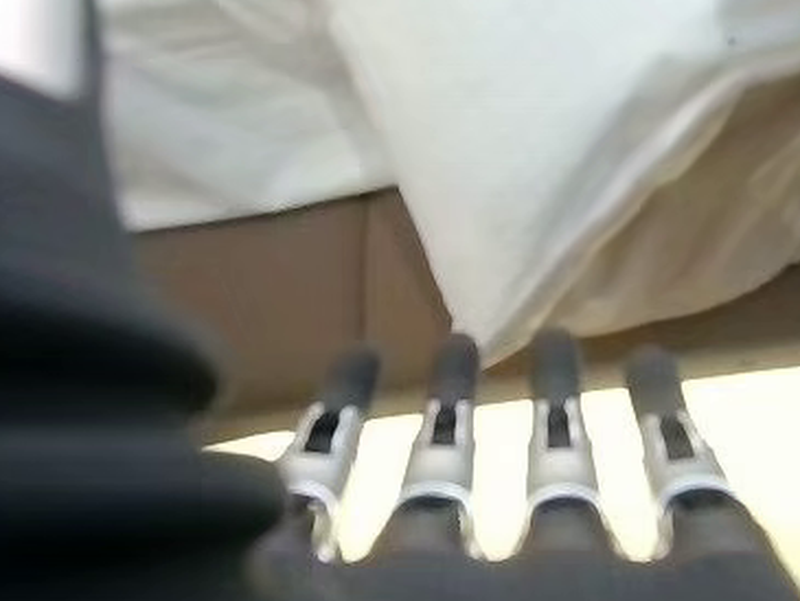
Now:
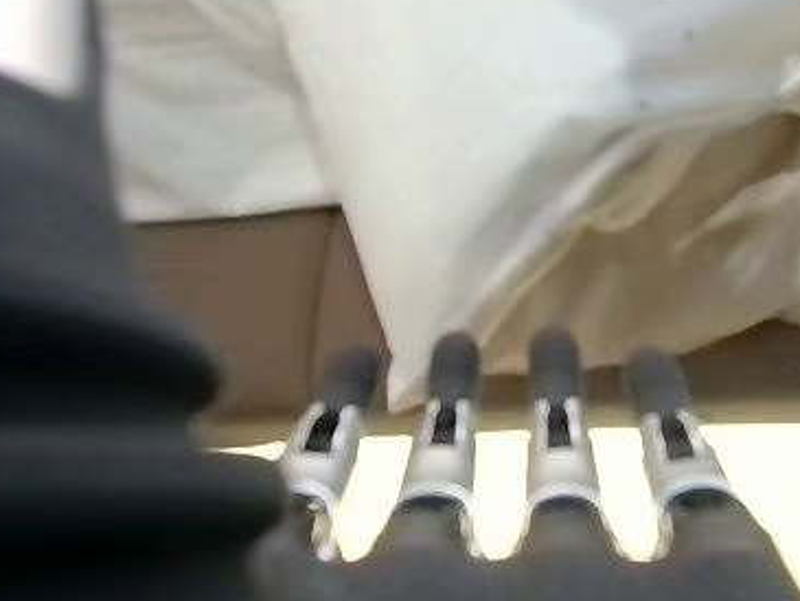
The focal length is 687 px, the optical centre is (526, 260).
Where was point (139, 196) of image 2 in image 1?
[174, 197]
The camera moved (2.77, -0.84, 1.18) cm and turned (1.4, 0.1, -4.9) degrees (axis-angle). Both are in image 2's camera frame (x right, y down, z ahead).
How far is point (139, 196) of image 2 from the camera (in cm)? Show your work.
In image 1: (174, 197)
Lens distortion: too large to triangulate
Estimated depth ≈ 55.7 cm
